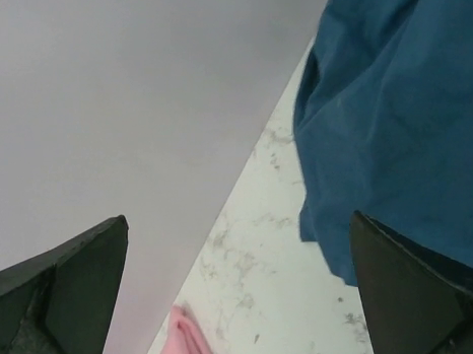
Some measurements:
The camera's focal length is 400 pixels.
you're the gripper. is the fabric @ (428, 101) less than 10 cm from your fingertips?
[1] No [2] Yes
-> 1
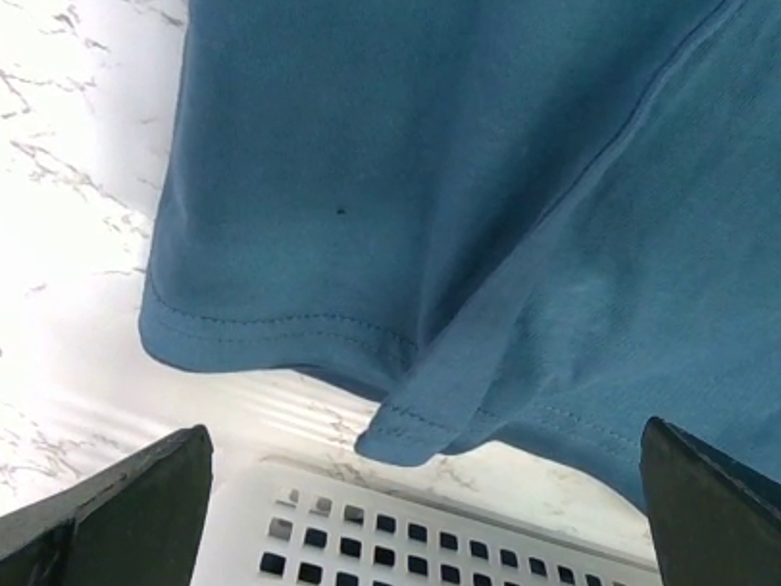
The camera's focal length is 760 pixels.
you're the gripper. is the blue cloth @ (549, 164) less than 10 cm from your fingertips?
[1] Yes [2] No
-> 1
